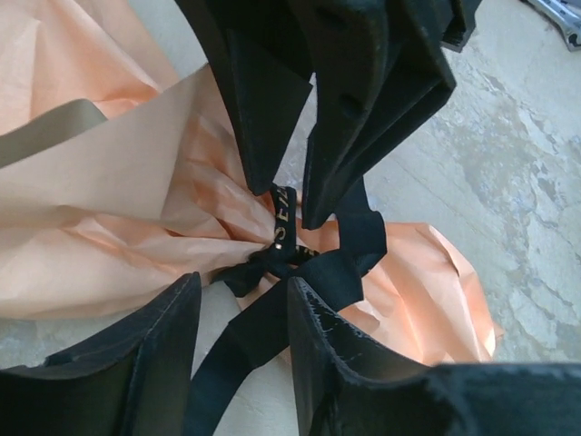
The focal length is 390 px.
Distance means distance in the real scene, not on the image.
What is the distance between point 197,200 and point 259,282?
5.0 centimetres

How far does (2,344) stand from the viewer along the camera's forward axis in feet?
0.65

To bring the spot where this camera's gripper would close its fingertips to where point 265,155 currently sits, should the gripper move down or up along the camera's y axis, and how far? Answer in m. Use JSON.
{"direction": "up", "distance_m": 0.052}

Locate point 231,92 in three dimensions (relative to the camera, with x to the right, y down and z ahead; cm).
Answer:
(-2.2, -4.5, 14.0)

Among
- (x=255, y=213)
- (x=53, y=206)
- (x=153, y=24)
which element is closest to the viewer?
(x=53, y=206)

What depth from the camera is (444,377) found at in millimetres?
33

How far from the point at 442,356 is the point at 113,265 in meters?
0.17

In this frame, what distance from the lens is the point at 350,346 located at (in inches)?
3.24

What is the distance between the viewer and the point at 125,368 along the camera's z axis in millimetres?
64

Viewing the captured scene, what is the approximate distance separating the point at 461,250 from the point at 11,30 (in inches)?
12.19

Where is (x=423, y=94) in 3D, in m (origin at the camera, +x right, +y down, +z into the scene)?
(0.045, -0.042, 0.137)

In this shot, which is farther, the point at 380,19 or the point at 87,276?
the point at 87,276

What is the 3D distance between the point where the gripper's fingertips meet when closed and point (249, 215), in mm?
52

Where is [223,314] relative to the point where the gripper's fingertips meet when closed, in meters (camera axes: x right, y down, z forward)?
(-0.023, 0.033, 0.087)

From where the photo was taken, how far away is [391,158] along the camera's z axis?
0.32 meters

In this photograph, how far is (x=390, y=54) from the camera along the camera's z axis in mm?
102

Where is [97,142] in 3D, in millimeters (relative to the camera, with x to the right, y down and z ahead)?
(-61, -24, 119)

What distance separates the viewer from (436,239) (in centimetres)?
21.2

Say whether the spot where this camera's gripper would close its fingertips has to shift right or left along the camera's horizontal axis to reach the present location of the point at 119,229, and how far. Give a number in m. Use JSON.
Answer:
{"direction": "left", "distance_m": 0.058}

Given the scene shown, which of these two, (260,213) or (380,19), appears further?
(260,213)

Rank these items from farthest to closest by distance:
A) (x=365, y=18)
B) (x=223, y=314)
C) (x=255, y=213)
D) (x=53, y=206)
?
(x=223, y=314) → (x=255, y=213) → (x=53, y=206) → (x=365, y=18)

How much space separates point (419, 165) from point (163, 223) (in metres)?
0.23

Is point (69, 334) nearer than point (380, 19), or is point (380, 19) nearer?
point (380, 19)

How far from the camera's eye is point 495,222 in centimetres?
31.6

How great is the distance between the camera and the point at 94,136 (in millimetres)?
118

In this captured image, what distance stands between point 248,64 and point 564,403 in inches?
4.98

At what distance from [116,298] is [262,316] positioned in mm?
68
